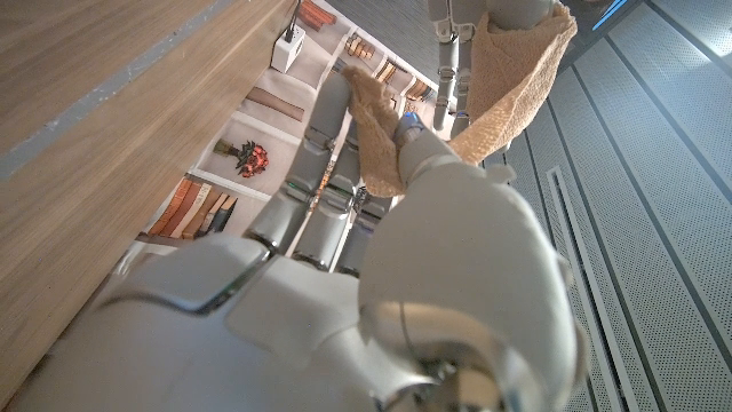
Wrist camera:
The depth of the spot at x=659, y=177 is 107 cm.
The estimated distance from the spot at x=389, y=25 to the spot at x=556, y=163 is 137 cm.
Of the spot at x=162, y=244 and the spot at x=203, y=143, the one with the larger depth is the spot at x=203, y=143.
